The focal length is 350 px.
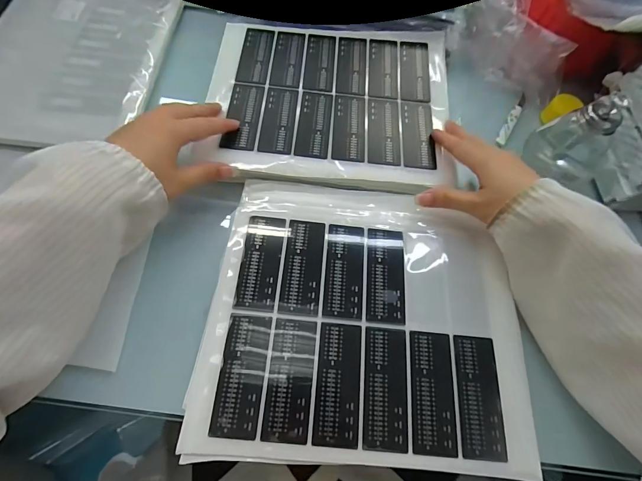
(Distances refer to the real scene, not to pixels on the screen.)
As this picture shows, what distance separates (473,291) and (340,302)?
0.127 meters

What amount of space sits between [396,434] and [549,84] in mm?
475

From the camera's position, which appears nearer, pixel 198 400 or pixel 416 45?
pixel 198 400

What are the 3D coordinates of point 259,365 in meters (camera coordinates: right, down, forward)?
(-0.050, 0.102, 0.284)

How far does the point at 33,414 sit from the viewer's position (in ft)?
2.531

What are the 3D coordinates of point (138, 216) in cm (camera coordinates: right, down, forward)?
(-14.8, -1.9, 28.4)

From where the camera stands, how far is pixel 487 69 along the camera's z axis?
1.579ft

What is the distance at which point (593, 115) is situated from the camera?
359mm

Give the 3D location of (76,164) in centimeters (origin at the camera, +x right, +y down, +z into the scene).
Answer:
(-17.3, -5.4, 24.7)

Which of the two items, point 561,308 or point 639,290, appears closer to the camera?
point 639,290

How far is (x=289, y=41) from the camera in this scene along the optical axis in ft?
1.423

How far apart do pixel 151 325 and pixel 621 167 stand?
52.0cm

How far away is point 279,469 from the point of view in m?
0.343

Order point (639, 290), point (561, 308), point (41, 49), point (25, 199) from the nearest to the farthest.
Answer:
point (25, 199) → point (639, 290) → point (561, 308) → point (41, 49)

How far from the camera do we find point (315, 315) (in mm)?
305

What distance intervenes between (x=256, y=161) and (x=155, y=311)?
17.4cm

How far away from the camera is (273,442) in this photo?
26.3 centimetres

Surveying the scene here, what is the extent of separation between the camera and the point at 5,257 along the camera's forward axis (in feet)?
0.714

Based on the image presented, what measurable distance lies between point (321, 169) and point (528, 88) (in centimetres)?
33.1

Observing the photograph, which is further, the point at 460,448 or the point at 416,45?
the point at 416,45

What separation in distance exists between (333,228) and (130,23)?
38.0 centimetres

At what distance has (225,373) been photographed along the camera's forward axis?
10.99 inches

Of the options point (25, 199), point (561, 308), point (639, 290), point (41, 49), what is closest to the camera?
point (25, 199)
